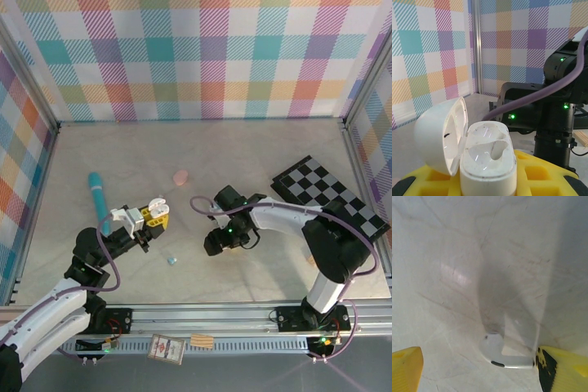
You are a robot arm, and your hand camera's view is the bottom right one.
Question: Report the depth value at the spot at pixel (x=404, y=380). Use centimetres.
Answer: 6.9 centimeters

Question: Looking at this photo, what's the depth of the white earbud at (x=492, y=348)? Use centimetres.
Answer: 10.4 centimeters

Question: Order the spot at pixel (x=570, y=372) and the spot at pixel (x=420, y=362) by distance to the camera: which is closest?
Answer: the spot at pixel (x=570, y=372)

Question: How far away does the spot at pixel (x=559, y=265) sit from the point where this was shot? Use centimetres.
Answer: 7.6 centimeters

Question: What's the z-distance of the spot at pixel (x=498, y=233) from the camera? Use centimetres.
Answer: 7.9 centimeters

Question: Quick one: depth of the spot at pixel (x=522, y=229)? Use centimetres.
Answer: 7.6 centimeters

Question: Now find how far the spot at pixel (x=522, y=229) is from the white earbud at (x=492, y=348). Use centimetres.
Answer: 7.3 centimeters

